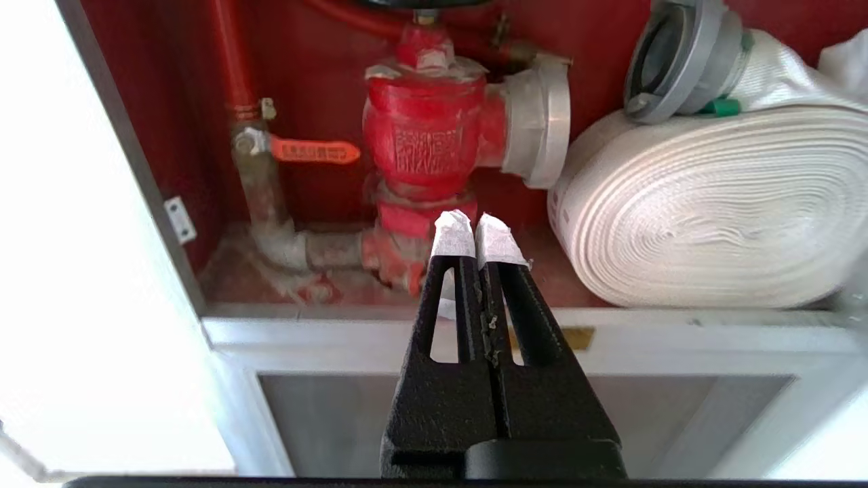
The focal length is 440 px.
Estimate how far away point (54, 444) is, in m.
1.002
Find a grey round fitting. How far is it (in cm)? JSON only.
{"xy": [688, 51], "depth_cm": 31.9}
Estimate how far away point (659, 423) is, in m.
0.542
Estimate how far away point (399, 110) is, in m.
0.337
